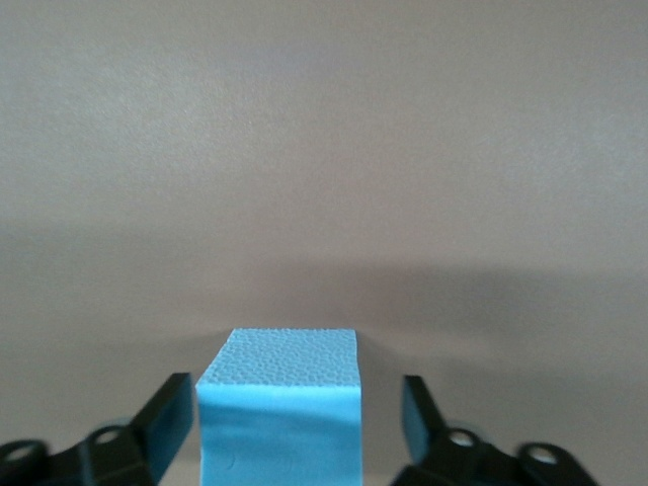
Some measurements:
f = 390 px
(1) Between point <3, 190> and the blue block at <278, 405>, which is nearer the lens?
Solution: The blue block at <278, 405>
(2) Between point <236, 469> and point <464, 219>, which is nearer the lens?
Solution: Point <236, 469>
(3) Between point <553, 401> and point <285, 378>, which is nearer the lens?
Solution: Point <285, 378>
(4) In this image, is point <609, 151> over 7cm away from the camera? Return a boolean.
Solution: True
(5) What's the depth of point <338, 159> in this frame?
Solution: ~17.7cm
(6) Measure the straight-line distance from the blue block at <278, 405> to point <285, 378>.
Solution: ~1.0cm
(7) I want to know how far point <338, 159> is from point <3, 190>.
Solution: ~15.5cm
